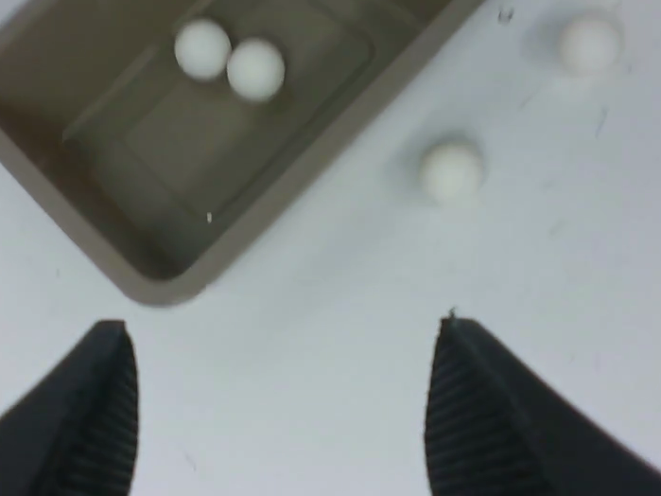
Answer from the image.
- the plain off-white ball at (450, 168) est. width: 40 millimetres
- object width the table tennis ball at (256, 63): 40 millimetres
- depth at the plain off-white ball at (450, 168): 519 millimetres
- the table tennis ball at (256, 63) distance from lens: 573 millimetres
